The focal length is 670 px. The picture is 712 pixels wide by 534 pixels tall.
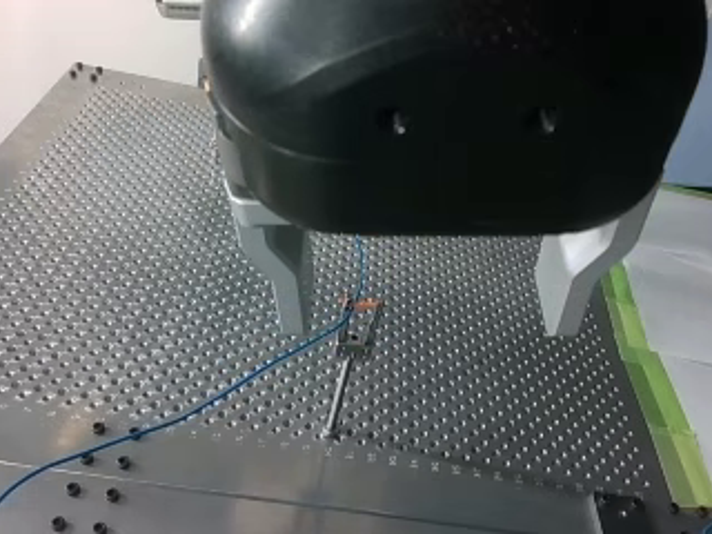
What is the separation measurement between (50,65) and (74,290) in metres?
1.084

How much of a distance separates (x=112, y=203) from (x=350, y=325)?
1.420ft

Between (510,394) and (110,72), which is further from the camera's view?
(110,72)

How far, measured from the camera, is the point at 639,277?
92.2 centimetres

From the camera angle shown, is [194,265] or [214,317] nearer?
[214,317]

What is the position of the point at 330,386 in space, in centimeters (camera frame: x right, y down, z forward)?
(-2.5, 11.8, 66.7)

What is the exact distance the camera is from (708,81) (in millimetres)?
1308

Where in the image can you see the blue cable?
(223, 394)

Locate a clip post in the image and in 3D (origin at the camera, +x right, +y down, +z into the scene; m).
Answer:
[348, 352], at (-0.006, 0.069, 0.543)

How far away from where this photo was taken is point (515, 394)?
2.306 ft

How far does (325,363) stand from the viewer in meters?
0.689

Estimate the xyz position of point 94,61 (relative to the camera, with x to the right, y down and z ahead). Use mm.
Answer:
(-593, -467, 1577)

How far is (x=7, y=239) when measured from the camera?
2.455 feet

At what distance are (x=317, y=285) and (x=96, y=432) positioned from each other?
0.293 m

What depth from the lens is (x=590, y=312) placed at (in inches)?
32.92

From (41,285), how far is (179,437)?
24.0 cm

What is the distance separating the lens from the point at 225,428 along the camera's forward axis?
60.7cm

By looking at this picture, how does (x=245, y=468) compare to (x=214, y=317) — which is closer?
(x=245, y=468)

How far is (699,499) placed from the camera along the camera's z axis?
0.638 m
